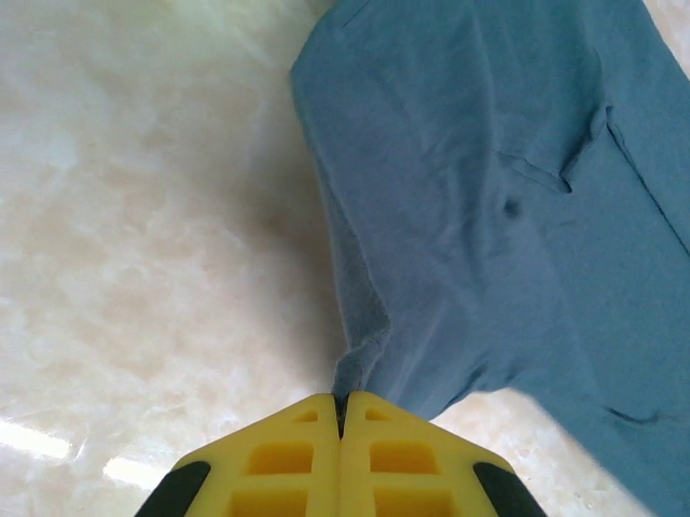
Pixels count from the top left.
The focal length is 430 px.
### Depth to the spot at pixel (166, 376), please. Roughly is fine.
About 21 cm.

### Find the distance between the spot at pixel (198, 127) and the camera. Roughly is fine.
About 22 cm.

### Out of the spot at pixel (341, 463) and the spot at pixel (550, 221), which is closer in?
The spot at pixel (341, 463).

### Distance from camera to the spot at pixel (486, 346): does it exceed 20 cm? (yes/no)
Yes.

